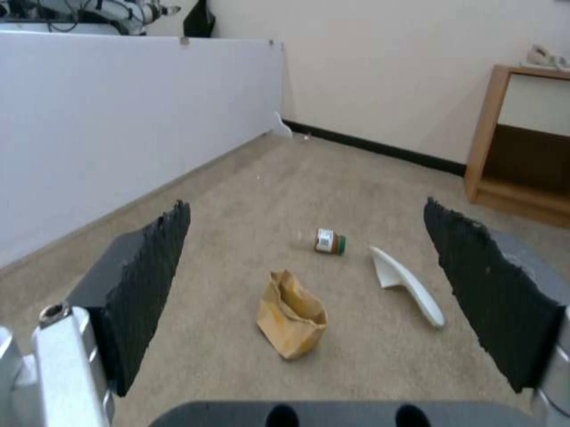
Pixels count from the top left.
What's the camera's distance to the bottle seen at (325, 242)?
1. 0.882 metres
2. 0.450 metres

1

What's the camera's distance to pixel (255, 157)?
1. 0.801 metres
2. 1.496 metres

2

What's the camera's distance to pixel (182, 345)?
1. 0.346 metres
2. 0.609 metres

2

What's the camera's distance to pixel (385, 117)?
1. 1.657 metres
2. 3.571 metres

1

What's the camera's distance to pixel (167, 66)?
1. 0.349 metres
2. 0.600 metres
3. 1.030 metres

3

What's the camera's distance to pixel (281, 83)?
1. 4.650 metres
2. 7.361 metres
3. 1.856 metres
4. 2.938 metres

3

